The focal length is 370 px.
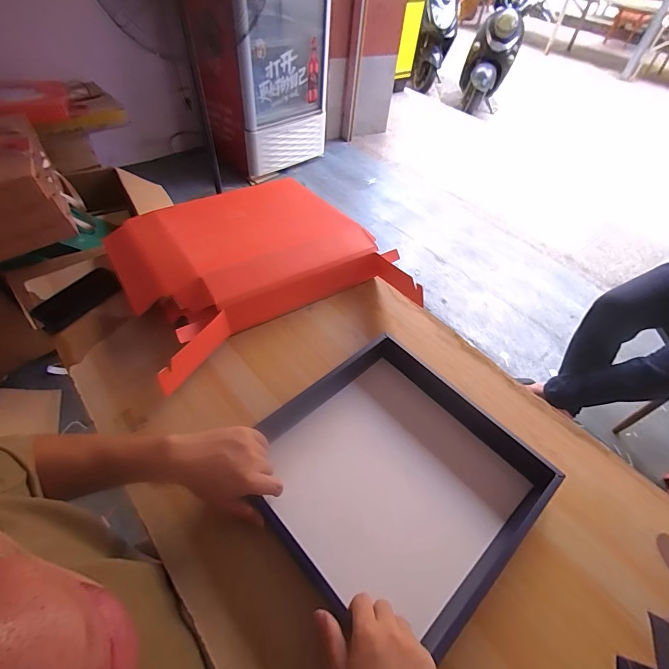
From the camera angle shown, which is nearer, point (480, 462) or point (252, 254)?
point (480, 462)

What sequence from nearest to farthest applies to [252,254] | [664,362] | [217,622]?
[217,622], [252,254], [664,362]

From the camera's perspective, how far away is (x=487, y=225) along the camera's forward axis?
2593mm

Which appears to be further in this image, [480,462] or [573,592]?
[480,462]

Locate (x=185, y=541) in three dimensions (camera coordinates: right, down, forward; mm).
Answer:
(-193, 267, 480)

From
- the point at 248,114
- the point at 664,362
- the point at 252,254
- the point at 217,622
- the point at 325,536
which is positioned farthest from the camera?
the point at 248,114

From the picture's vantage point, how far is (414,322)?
2.543 feet

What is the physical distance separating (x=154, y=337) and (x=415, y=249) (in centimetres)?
204.8

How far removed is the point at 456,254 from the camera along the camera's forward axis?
2431 mm

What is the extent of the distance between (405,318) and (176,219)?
56.6 centimetres

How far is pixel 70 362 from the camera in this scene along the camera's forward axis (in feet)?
2.13

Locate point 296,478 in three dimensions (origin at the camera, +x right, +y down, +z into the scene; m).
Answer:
(-0.058, 0.220, 0.568)

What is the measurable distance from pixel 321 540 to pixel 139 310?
513 mm

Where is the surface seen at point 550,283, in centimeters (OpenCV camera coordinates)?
(132.4, -31.1, 226.7)

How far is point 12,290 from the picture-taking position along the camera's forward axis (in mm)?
1325

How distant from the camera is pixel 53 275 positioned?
0.79 meters

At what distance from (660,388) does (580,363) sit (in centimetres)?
24.0

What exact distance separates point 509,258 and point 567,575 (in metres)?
2.22

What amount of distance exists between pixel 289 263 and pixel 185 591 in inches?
22.13

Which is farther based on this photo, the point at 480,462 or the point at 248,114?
the point at 248,114

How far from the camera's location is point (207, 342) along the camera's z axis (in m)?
0.66

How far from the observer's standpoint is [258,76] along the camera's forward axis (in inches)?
95.45

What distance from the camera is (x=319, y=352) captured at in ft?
2.36
